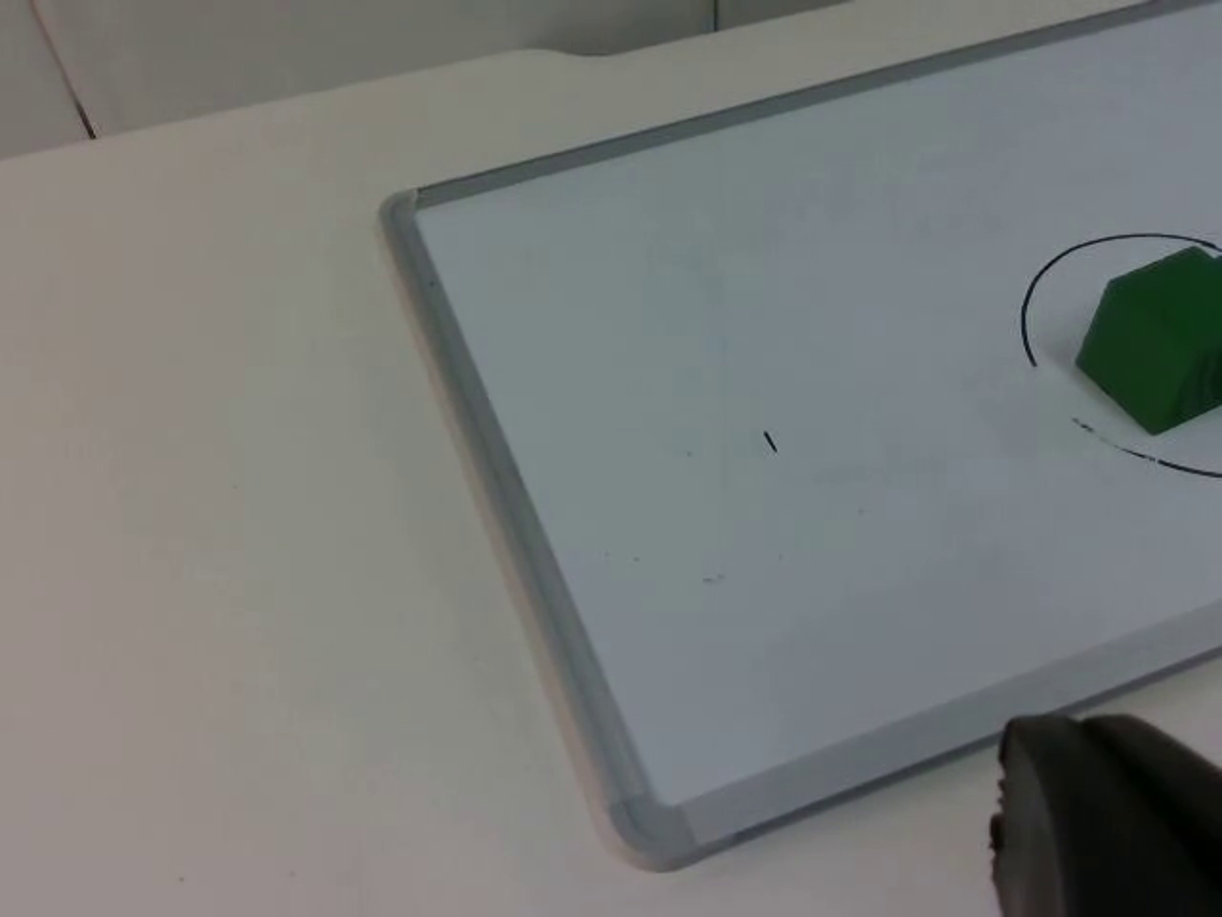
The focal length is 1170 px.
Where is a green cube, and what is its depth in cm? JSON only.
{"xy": [1159, 342], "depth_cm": 47.7}
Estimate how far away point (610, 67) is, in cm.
71.4
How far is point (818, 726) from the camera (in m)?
0.417
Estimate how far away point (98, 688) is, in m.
0.441
